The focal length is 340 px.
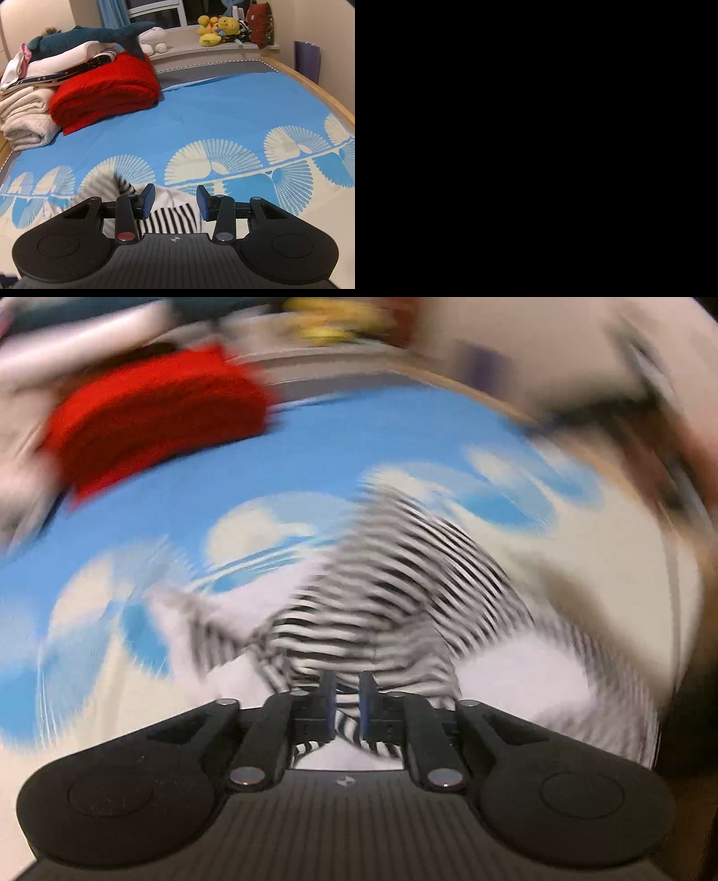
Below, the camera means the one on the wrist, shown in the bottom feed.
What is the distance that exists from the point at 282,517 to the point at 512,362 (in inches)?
54.86

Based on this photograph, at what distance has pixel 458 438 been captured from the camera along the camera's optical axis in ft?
2.68

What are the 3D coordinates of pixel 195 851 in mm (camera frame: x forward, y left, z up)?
(35, 25, -41)

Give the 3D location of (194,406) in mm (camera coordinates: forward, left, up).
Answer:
(579, 349, 395)

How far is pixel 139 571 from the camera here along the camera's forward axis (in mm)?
420

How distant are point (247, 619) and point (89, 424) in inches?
21.97

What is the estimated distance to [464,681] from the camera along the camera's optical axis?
1.084 feet

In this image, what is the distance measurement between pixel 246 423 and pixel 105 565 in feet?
1.55

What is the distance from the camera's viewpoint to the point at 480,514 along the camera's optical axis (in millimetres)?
572

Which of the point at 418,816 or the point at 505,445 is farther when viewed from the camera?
the point at 505,445

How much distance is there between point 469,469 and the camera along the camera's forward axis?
0.69 metres

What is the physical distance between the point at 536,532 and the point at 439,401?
743mm

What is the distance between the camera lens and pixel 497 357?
44.99 inches

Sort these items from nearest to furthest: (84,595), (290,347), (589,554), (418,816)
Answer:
(418,816)
(84,595)
(589,554)
(290,347)

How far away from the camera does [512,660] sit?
35.0 centimetres

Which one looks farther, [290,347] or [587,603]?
[290,347]

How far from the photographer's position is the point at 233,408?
645mm

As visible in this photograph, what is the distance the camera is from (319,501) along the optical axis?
0.57 meters

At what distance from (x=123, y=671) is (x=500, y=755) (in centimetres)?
40.0

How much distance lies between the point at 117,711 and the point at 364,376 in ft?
4.71

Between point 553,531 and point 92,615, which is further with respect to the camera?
point 553,531

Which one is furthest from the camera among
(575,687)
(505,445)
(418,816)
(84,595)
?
(505,445)

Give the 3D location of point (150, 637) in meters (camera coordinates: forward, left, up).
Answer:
(0.347, 0.253, -0.057)
